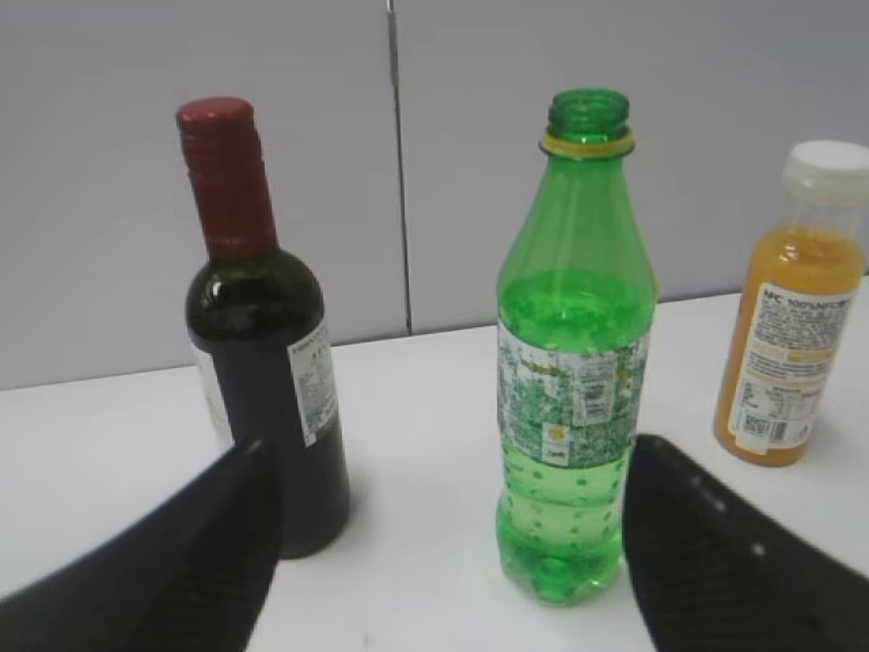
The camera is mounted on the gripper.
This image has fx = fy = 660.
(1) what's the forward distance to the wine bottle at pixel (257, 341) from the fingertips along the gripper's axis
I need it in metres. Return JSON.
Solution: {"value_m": 0.146}
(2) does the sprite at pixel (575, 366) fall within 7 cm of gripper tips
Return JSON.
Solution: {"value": false}
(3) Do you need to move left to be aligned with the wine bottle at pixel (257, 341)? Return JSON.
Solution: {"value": true}
